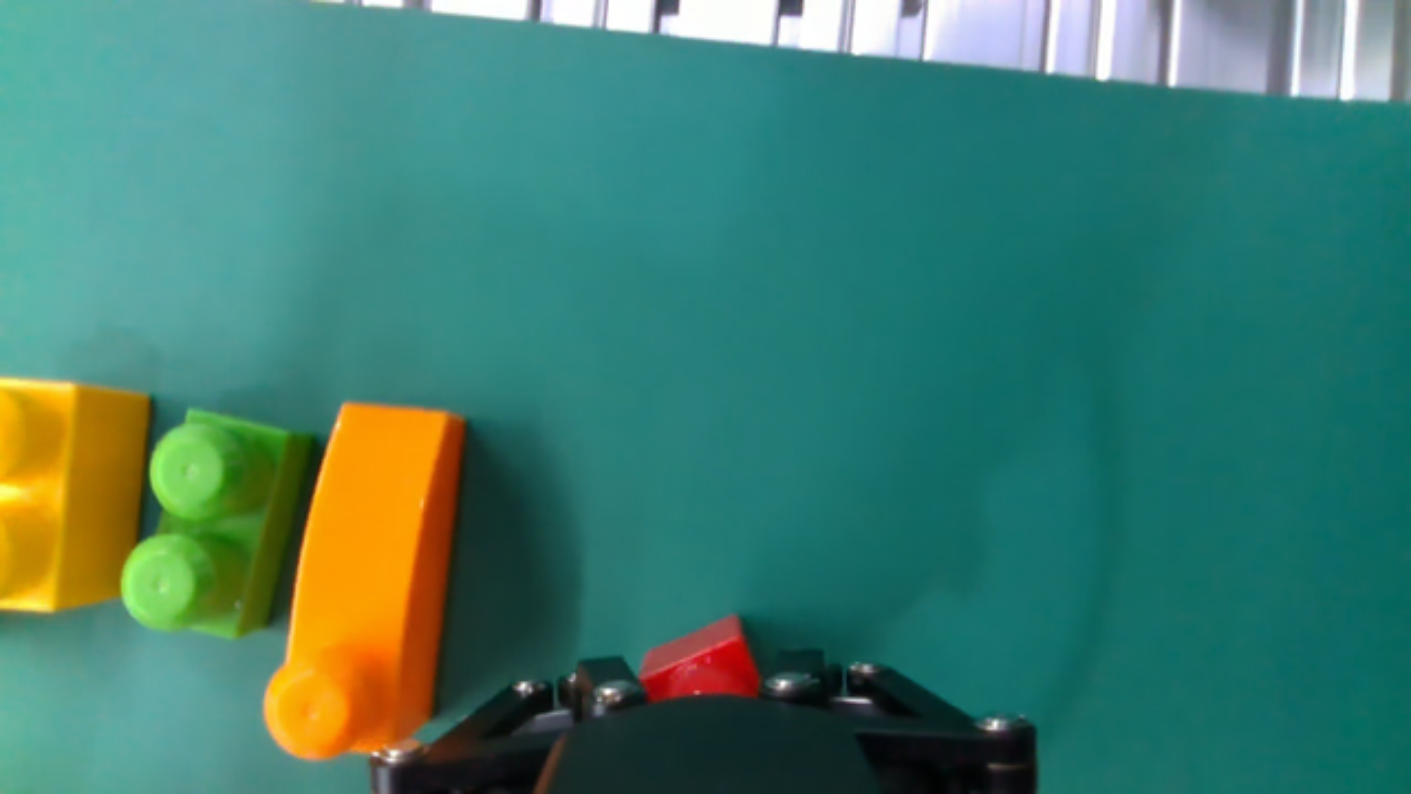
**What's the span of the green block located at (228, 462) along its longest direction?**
It comes to about 0.059 meters.

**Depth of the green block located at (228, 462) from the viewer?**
That's 0.275 meters.

